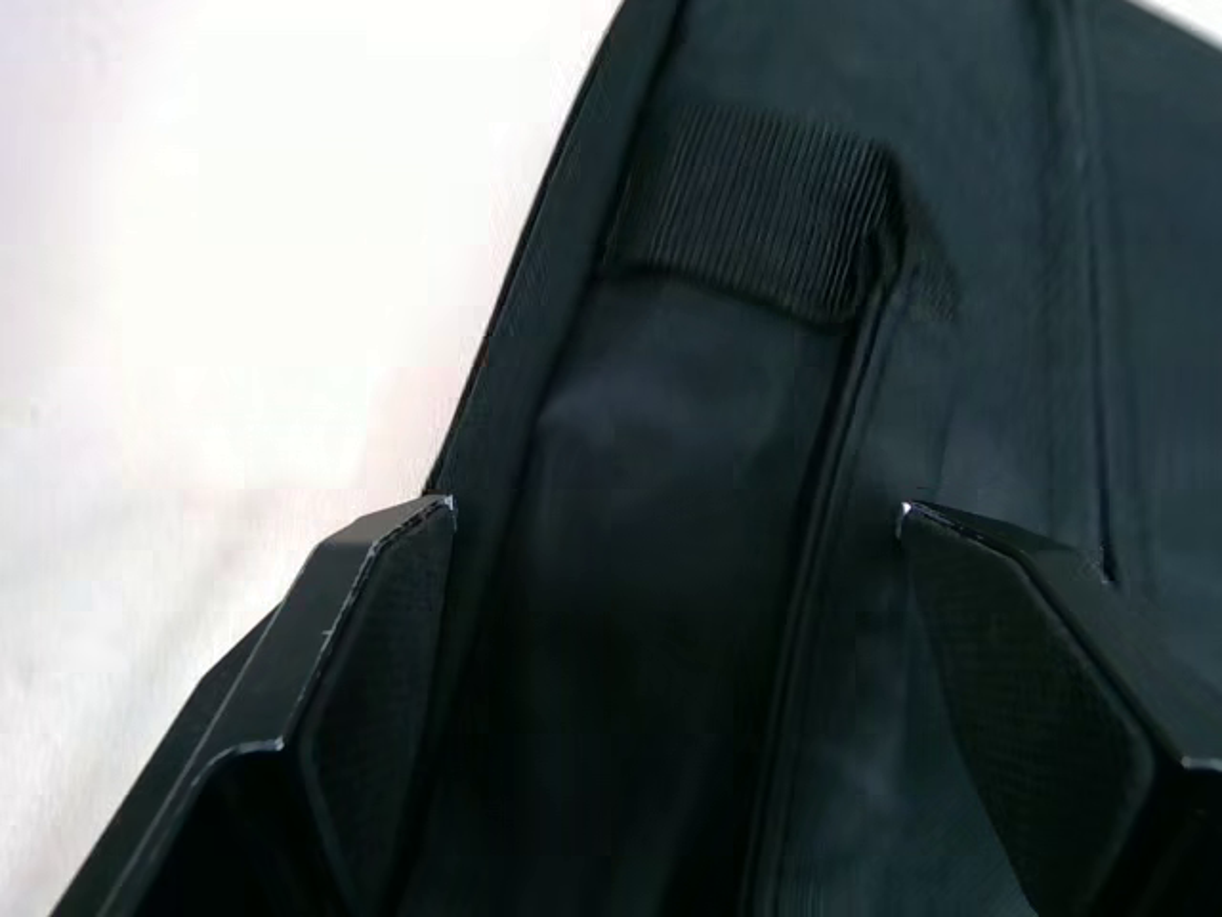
### Would you mind estimating how wide the strap is? (in mm)
40 mm

### Please tell me the depth of the strap as seen from the camera. (in mm)
The camera is 114 mm from the strap.

